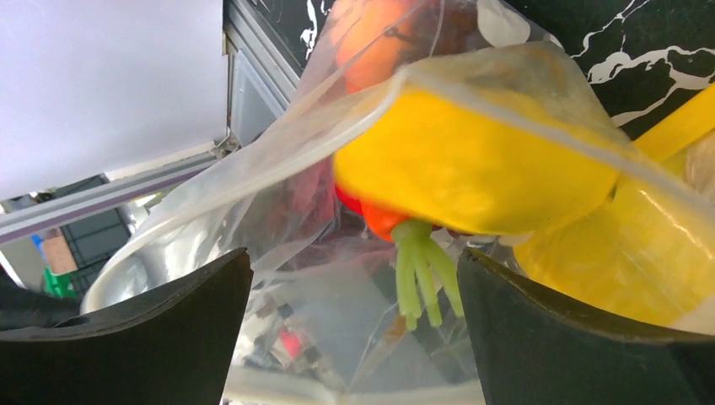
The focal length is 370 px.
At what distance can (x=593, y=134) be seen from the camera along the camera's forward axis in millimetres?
143

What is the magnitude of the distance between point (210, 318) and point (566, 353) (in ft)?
0.30

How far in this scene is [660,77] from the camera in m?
0.17

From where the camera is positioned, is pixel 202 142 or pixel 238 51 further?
pixel 202 142

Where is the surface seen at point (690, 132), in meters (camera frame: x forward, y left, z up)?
(0.126, -0.116, 0.026)

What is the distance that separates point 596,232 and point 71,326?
24.6 cm

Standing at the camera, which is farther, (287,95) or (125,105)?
(125,105)

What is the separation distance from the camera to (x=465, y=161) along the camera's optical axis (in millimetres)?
149

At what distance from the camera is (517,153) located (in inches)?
5.68

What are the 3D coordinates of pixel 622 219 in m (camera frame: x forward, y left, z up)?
(0.208, -0.152, -0.008)

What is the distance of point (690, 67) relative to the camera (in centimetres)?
16.5

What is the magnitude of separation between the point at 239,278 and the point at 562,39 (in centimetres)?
20.8

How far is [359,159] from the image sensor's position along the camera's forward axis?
0.16 metres

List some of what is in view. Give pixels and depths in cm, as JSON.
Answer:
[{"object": "yellow fruit", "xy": [471, 160], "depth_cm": 14.8}, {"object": "green stem", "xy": [421, 271], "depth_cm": 18.9}]

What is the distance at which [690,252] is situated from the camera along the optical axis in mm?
190

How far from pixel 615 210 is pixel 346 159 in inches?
6.39

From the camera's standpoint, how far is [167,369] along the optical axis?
8.3cm

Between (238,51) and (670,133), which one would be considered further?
(238,51)
